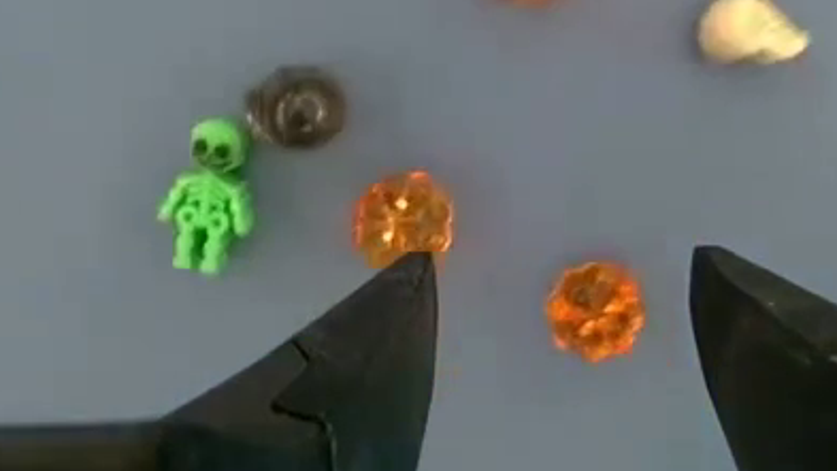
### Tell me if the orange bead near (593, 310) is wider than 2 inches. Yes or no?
No.

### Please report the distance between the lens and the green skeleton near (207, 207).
Approx. 5.9 inches.

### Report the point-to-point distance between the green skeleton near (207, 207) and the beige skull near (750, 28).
Approx. 4.9 inches.

